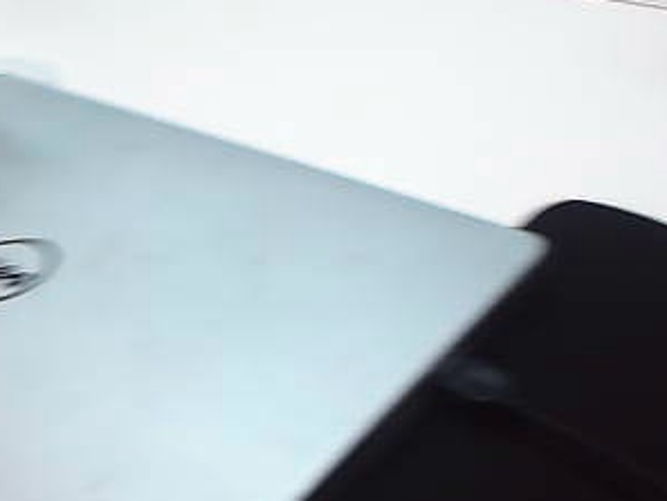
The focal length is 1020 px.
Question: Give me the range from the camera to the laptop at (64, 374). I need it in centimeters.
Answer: roughly 31.8 centimeters

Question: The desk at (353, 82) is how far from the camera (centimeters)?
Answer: roughly 52.2 centimeters

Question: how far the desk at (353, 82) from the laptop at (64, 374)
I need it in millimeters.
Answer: roughly 256 millimeters

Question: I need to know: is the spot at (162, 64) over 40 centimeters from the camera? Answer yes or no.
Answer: yes

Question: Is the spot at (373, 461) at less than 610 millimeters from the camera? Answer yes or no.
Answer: yes

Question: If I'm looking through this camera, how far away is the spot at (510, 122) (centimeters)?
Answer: roughly 46.7 centimeters

